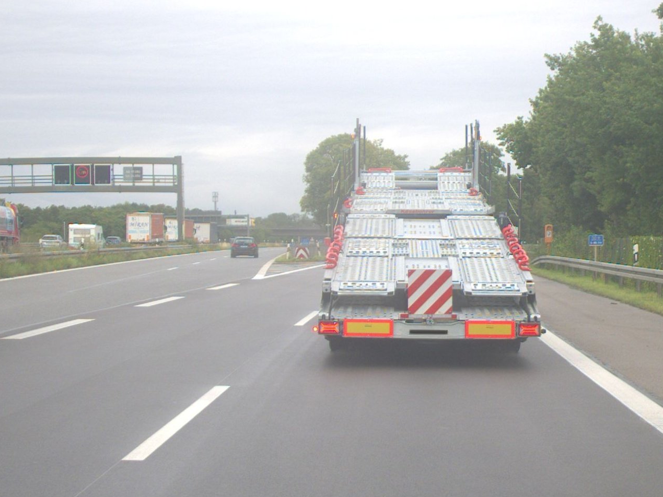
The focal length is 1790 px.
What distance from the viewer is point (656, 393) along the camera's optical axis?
1681 cm

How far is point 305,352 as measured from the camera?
1944 centimetres

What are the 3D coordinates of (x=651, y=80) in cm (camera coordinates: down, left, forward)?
(-671, -1287, 7166)

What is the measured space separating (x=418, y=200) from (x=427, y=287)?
10.5 metres

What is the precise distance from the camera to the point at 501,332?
19.4 m

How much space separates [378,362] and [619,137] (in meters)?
59.3

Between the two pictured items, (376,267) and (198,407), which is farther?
(376,267)

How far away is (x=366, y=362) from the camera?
1977cm

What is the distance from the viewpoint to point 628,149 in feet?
238

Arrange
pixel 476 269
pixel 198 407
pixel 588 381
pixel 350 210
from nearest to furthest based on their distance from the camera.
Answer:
pixel 198 407 < pixel 588 381 < pixel 476 269 < pixel 350 210

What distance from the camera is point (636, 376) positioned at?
1888 centimetres

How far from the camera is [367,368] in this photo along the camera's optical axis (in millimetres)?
19307

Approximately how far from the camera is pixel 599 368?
782 inches

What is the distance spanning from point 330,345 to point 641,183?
59.5 m

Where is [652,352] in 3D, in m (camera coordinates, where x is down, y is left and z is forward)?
(1.31, -4.07, 22.60)

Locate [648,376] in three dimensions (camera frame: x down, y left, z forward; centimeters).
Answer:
(135, -337, 1891)

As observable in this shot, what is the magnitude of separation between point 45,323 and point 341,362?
8.53 m

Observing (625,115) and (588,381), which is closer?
(588,381)

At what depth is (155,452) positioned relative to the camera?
12.1m

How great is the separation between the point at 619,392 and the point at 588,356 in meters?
4.76

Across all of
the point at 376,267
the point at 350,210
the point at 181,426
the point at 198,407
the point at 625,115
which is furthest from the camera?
the point at 625,115

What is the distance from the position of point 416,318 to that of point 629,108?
51.9 meters

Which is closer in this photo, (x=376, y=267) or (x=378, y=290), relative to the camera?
(x=378, y=290)
